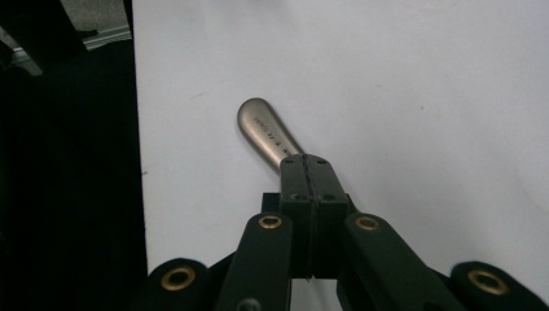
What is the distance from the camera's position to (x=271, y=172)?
109 millimetres

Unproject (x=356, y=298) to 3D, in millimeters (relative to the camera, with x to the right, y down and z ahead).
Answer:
(20, 34, 67)

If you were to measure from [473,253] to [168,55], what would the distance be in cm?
16.2

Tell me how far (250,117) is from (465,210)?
0.294ft

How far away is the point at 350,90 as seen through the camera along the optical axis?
0.13m

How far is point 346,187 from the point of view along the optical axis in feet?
0.37

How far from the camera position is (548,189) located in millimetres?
106

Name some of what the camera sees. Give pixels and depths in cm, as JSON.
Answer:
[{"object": "knife", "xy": [263, 131], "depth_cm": 10.7}]

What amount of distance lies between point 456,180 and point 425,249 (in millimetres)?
31

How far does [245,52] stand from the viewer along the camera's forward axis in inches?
5.72

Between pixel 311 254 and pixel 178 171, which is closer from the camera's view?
pixel 311 254

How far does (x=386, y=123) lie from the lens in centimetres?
12.2

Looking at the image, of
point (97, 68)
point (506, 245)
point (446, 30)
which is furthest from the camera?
point (97, 68)

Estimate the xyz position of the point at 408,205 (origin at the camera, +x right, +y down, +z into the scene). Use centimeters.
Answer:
(5.2, 1.9, 10.7)

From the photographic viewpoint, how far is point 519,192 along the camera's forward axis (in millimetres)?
106

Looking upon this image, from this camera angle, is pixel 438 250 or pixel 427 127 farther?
pixel 427 127

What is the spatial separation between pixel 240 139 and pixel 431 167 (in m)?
0.08

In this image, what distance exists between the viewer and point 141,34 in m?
0.16
